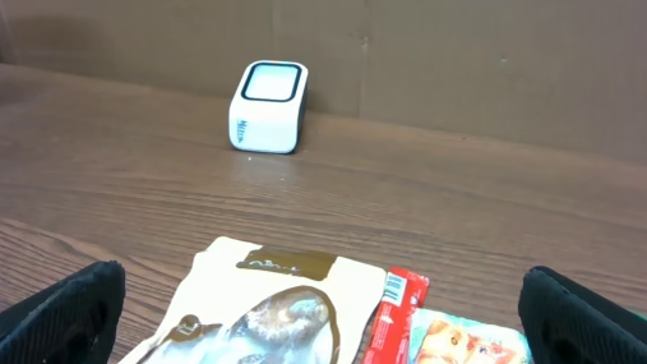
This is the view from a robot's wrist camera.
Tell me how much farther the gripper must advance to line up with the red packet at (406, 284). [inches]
7.0
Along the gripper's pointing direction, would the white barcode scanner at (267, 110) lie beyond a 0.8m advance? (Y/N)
N
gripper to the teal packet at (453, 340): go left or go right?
right
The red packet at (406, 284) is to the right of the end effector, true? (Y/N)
Y
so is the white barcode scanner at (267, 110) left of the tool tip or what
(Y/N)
Y
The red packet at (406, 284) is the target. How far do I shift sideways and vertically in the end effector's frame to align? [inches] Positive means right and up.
(2.5, -6.9)
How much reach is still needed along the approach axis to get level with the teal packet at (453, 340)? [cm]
9.5
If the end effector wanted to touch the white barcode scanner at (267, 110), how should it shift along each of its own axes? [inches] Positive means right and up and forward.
(-2.9, -4.6, 16.1)
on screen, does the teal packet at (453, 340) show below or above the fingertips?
below
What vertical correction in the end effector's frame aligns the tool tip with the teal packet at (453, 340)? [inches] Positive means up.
-5.3
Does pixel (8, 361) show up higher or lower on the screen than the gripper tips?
lower
